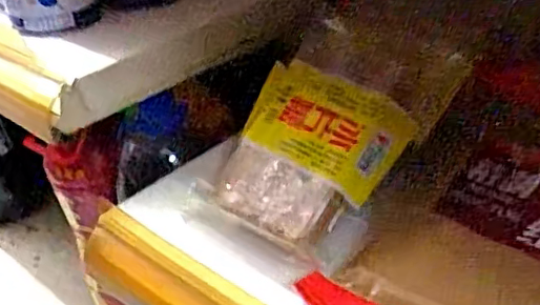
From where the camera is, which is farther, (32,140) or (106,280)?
(32,140)

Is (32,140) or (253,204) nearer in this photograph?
(253,204)

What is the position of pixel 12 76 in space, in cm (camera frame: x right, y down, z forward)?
(-17.4, -5.1, 42.3)

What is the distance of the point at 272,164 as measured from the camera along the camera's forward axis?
1.267ft

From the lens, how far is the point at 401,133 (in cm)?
37.1

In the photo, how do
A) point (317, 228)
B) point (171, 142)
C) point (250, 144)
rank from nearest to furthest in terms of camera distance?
point (317, 228), point (250, 144), point (171, 142)

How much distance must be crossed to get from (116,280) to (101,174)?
0.173 m

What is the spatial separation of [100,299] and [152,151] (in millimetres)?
214

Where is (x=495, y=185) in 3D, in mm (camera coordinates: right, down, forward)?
(134, 20, 369)

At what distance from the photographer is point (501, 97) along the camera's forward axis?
0.380 metres

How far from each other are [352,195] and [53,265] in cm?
62.5

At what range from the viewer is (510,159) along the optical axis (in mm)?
371

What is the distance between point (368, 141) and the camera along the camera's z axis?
1.198 feet

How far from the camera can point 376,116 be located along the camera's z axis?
0.369 m

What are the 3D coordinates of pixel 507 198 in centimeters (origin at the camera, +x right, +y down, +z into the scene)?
(14.0, 2.7, 36.4)

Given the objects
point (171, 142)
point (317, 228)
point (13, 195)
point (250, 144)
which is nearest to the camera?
point (317, 228)

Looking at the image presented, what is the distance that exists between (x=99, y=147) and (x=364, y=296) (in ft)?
0.998

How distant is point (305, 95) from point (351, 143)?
4.7 centimetres

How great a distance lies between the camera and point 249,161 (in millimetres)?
395

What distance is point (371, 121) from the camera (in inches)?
14.48

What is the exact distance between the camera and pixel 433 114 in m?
0.378

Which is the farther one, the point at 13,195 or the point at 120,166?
the point at 13,195

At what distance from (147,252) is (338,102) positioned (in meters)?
0.152
